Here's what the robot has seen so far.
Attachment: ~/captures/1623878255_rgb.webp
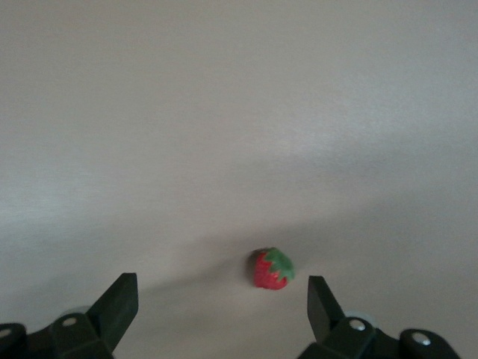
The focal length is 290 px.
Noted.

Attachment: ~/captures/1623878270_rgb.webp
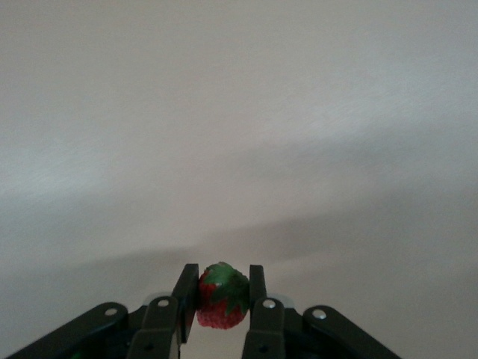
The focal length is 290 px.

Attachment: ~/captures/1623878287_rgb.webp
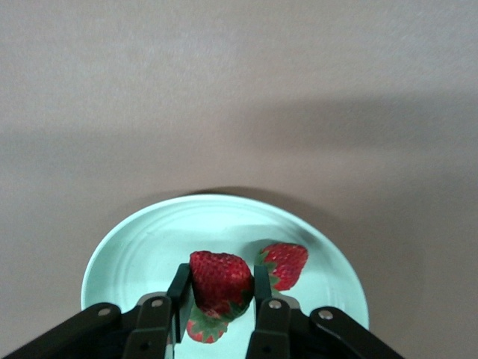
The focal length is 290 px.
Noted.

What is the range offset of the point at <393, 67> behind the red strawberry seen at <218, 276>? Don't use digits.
one inch
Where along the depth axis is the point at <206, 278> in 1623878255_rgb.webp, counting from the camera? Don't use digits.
nine inches
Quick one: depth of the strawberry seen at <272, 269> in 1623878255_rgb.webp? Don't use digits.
nine inches
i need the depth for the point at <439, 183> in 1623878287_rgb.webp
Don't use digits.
seven inches
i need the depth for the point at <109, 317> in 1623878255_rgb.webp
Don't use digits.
five inches
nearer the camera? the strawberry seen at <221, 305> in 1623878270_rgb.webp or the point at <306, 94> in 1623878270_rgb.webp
the strawberry seen at <221, 305> in 1623878270_rgb.webp
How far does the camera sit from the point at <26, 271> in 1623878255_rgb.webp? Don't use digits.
nine inches
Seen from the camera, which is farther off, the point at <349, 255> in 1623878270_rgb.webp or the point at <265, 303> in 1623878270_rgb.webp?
the point at <349, 255> in 1623878270_rgb.webp
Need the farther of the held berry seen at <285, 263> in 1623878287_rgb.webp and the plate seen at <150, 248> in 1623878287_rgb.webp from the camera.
the plate
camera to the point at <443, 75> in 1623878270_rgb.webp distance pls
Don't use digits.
eleven inches
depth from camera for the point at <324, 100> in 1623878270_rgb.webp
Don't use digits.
ten inches
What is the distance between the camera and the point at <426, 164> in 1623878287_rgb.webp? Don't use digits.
seven inches
